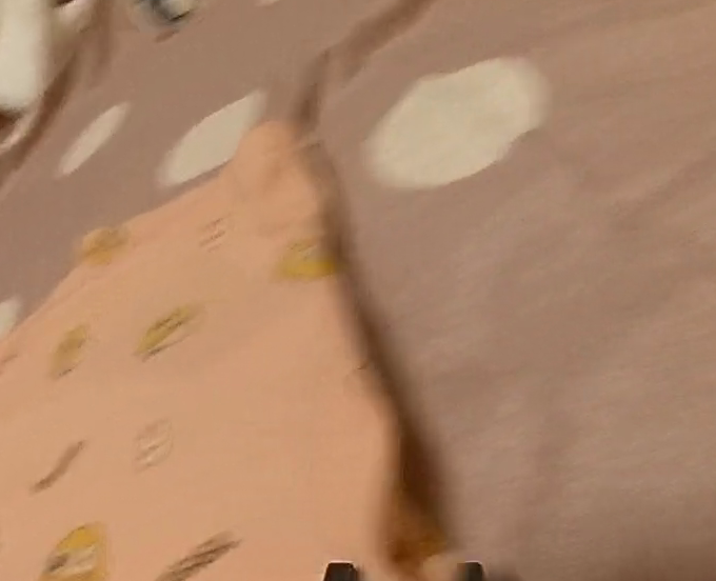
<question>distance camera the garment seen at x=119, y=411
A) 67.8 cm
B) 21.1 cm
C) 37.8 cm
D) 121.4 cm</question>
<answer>B</answer>
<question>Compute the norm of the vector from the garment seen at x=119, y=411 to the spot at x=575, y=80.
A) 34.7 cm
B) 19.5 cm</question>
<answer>B</answer>
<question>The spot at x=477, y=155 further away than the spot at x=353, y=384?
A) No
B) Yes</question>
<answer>B</answer>
